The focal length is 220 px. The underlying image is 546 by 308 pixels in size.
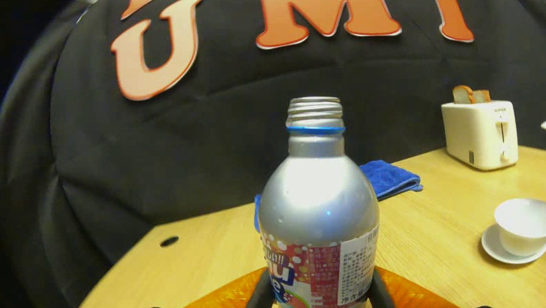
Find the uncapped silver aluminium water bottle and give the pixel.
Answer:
(318, 228)

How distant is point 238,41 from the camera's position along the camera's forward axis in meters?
0.441

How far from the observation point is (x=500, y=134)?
0.852ft

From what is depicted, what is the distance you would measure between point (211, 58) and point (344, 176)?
0.477 m

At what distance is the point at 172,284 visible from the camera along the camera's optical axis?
26.6cm

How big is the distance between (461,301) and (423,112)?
21.10 inches

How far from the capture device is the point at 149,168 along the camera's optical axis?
514 millimetres

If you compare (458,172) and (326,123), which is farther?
(458,172)

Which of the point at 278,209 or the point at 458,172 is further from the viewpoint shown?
the point at 458,172

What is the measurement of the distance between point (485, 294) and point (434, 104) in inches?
21.91

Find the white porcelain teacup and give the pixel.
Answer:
(527,226)

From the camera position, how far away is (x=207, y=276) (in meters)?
0.272

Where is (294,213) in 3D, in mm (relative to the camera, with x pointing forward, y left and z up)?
(84, -8, -27)

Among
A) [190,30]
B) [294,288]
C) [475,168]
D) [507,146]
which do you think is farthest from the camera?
[190,30]

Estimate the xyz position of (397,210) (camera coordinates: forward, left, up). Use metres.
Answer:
(0.280, -0.184, -0.095)

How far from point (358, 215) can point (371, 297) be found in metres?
0.069

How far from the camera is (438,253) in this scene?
157 millimetres

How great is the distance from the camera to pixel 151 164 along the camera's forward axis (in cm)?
51.0

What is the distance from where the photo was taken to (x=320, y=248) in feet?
0.260
